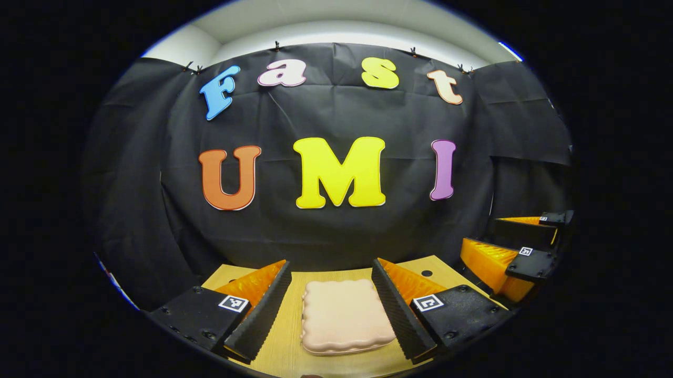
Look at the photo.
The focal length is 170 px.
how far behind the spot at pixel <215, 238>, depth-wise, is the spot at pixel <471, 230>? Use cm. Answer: 10.3
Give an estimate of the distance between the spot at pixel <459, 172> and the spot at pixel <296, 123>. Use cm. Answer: 78.1
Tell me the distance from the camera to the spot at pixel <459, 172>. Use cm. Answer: 64.4
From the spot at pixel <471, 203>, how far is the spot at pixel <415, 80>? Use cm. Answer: 78.3
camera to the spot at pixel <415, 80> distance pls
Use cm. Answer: 59.4
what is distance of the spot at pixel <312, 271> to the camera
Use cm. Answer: 64.4
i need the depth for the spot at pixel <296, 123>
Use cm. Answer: 57.8
